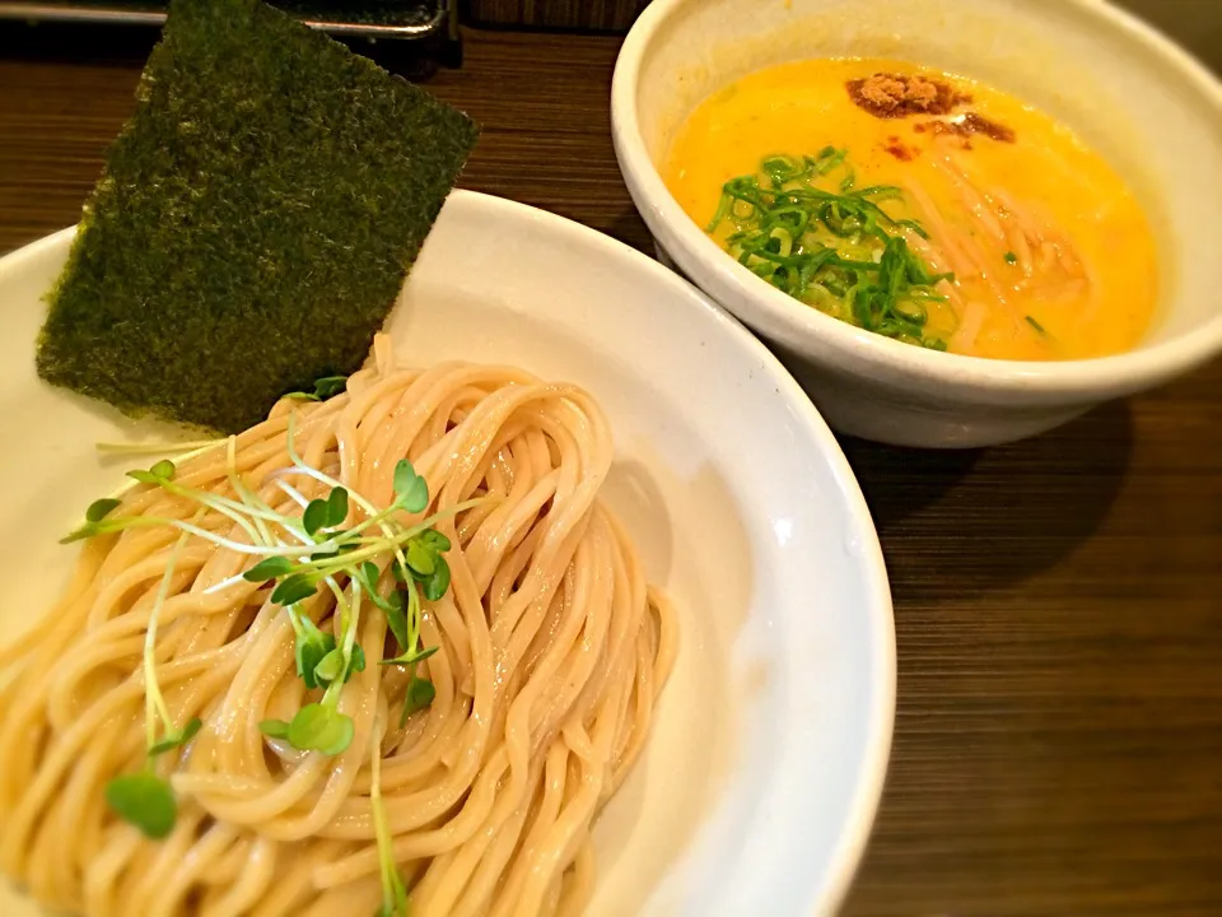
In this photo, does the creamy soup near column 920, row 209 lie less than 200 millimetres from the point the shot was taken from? No.
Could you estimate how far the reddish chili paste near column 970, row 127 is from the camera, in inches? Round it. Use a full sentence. The estimated depth of the reddish chili paste near column 970, row 127 from the camera is 12 inches.
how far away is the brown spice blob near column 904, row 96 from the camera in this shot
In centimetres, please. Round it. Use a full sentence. The brown spice blob near column 904, row 96 sits 32 centimetres from the camera.
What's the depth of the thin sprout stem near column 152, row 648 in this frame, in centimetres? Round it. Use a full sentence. The thin sprout stem near column 152, row 648 sits 22 centimetres from the camera.
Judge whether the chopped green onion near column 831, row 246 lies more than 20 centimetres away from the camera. Yes.
